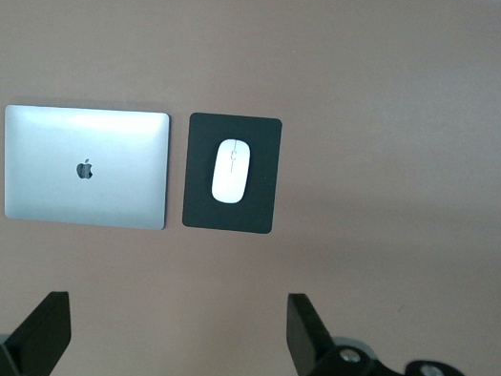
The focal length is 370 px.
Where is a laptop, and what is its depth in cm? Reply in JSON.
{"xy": [85, 166], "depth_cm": 67.7}
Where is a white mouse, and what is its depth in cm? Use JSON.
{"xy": [231, 168], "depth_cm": 65.0}
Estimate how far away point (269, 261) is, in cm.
68.3
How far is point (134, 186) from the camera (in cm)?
67.5
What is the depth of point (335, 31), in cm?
63.7
